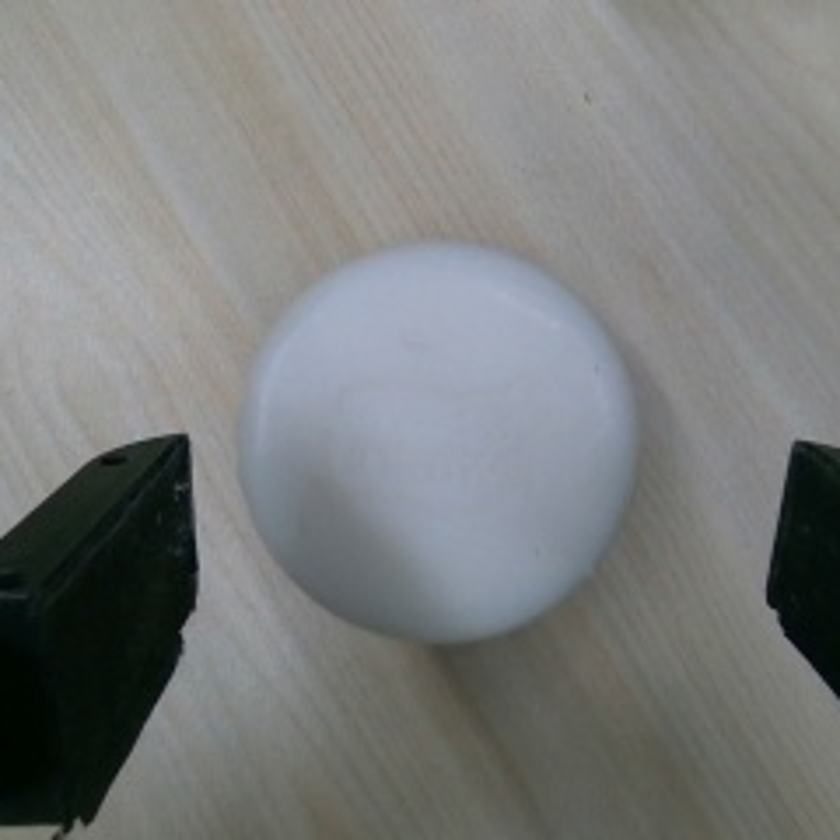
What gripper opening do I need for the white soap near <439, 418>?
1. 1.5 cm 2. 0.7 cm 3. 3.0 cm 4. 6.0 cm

4.

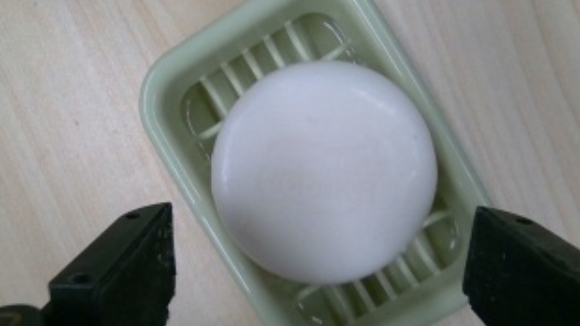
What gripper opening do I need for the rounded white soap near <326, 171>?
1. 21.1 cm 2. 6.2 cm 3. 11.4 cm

2.

